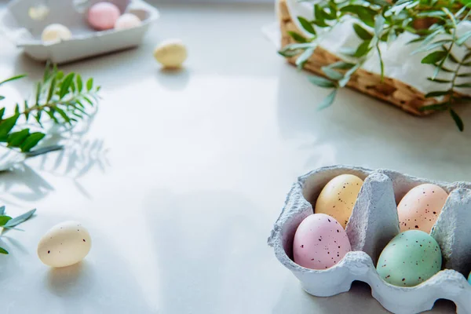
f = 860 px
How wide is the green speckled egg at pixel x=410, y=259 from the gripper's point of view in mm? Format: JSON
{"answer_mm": 40}
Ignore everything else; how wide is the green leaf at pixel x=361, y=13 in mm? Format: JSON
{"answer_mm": 11}
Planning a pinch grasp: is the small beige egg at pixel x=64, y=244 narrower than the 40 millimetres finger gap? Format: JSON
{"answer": true}
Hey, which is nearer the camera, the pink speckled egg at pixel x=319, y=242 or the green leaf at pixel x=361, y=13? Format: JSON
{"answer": "pink speckled egg"}
